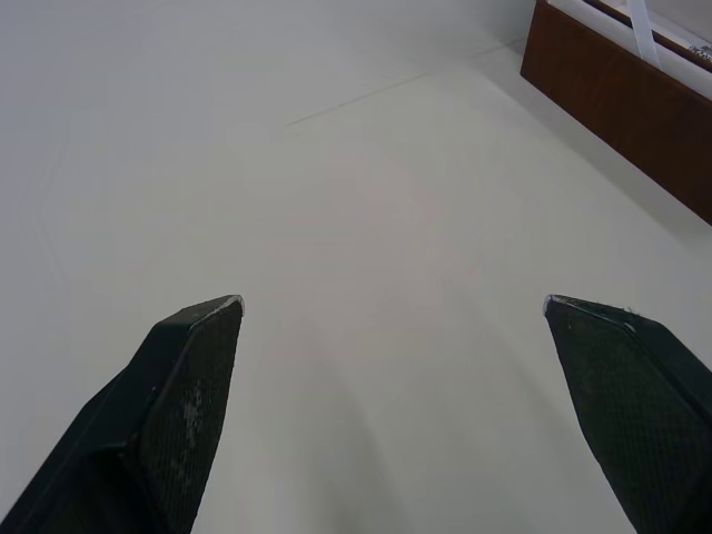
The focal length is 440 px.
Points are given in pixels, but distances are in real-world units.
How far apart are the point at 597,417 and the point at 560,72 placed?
262 millimetres

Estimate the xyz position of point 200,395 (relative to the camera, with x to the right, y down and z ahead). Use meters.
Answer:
(-0.026, 0.022, 0.073)

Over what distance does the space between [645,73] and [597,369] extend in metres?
0.220

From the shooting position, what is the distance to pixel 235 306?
97 mm

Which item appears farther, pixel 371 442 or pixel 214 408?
pixel 371 442

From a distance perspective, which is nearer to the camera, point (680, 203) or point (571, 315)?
point (571, 315)

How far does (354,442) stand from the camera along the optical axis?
16.5cm

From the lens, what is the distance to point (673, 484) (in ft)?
0.201

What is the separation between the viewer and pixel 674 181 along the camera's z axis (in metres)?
0.234

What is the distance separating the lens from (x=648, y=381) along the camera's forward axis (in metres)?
0.067

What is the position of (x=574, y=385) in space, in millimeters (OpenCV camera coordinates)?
(44, 24, 88)

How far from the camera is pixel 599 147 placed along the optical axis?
0.265 meters

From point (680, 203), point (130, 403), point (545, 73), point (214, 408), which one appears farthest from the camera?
point (545, 73)

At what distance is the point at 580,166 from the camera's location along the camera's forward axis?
0.847 feet

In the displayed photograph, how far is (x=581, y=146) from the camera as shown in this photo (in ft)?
0.875

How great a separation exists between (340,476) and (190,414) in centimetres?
10.5

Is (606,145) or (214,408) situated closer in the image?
(214,408)

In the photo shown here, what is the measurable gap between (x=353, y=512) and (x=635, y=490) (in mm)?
105

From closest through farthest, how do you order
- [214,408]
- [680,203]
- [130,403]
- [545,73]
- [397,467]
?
[130,403]
[214,408]
[397,467]
[680,203]
[545,73]

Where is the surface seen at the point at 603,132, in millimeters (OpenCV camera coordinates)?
(150, -80, 264)

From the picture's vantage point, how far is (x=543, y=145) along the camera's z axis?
0.271 m

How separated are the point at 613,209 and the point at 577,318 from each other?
0.183m

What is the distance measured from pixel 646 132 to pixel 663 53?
0.039 metres
